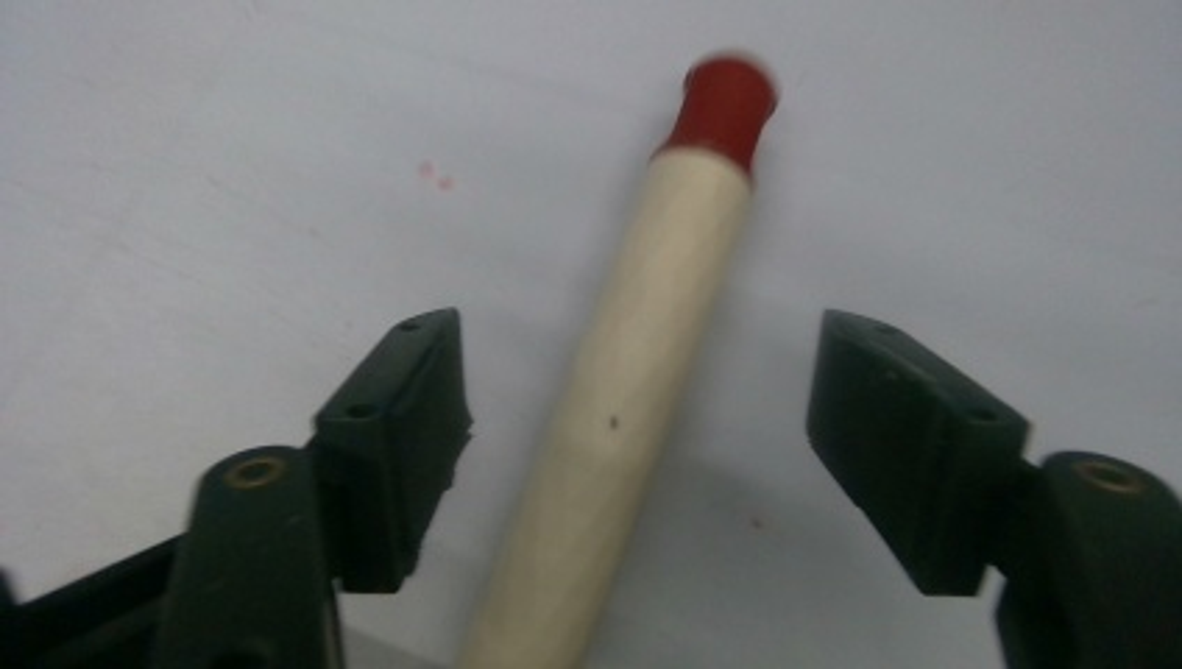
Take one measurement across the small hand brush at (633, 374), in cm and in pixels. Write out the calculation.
True span ≈ 2.1 cm
Opposite edges: (578, 353), (680, 392)
Span in pixels = √((680 - 578)² + (392 - 353)²) = 109 px
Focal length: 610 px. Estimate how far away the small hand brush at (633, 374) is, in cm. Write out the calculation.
Distance = focal length × true span / span in pixels = 610 × 2.1 / 109 = 11.8 cm
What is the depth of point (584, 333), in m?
0.135
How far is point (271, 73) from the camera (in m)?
0.152
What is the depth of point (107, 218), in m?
0.138
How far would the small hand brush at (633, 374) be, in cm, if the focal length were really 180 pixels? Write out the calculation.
Distance = focal length × true span / span in pixels = 180 × 2.1 / 109 = 3.5 cm
